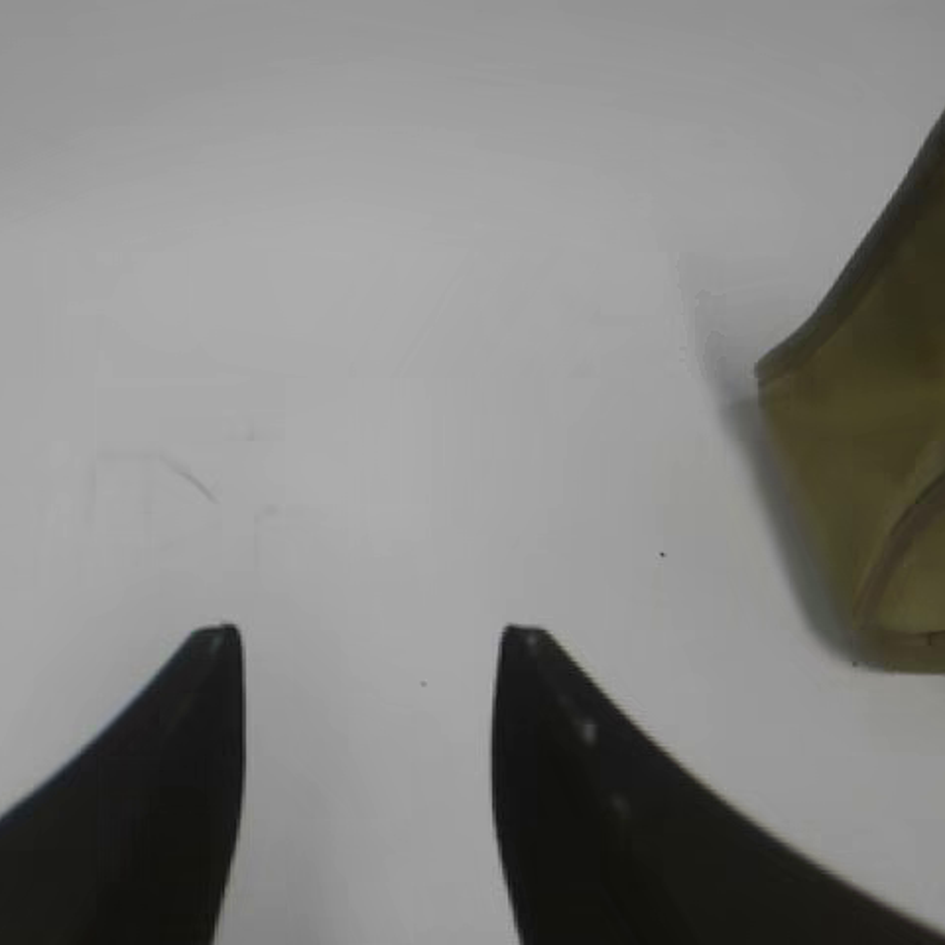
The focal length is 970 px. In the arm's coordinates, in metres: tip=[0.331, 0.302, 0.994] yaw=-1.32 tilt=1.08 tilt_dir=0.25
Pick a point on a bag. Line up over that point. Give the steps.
Bag: at (879, 436)
Where the gripper would land: below the image
Gap right in the image: about 0.206 m
Gap up in the image: about 0.204 m
Image right, in the arm's axes = (cos(yaw), sin(yaw)) = (cos(-1.32), sin(-1.32)) = (0.248, -0.969)
Image up, in the arm's axes = (-sin(yaw), cos(yaw)) = (0.969, 0.248)
Move = gap right * image right + gap up * image up = 0.206 * (0.248, -0.969) + 0.204 * (0.969, 0.248) = (0.249, -0.149) m
New position = tip + move = (0.331, 0.302) + (0.249, -0.149) = (0.580, 0.153) m
Length of the move = sqrt(0.249^2 + (-0.149)^2) = 0.290 m
Lined up before the move (within 0.02 m)? 0.290 >= 0.02, so no
